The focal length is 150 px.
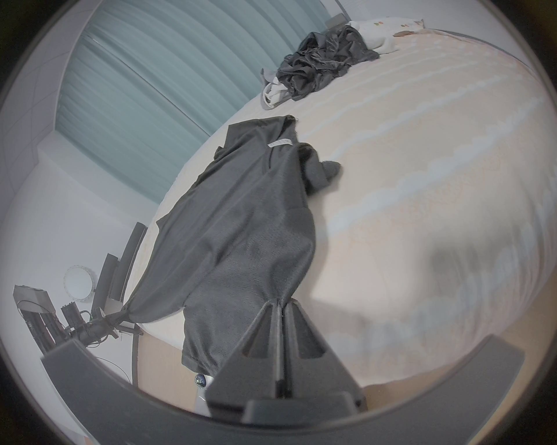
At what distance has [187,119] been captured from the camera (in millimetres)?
1281

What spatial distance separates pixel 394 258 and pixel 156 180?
2.680 metres

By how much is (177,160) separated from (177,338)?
84.64 inches

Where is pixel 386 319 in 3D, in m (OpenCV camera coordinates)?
(0.057, 0.051, 0.060)

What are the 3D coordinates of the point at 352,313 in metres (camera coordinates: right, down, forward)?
(0.042, 0.051, 0.072)

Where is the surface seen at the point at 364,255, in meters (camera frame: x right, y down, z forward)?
(0.052, 0.020, 0.084)

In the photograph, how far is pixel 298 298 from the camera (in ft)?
0.313

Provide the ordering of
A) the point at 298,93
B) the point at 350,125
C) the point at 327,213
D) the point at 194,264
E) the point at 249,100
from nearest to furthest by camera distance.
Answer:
1. the point at 327,213
2. the point at 350,125
3. the point at 194,264
4. the point at 298,93
5. the point at 249,100

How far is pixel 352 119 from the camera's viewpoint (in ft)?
0.493

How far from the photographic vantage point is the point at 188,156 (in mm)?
1642

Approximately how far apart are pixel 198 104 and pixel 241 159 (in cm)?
160.2

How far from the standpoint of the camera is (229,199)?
22.4cm

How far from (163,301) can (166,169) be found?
224.6 cm

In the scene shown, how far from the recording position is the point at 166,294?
197 mm

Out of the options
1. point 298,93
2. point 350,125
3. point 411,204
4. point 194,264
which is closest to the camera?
point 411,204

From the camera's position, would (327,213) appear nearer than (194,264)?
Yes

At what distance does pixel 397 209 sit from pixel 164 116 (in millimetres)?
2101

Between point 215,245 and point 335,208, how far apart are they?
5.03 inches

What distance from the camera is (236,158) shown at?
1.013ft

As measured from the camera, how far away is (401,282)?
0.210 feet

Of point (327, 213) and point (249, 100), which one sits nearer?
point (327, 213)

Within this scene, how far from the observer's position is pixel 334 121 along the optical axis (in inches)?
6.71

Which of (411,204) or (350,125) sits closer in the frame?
(411,204)
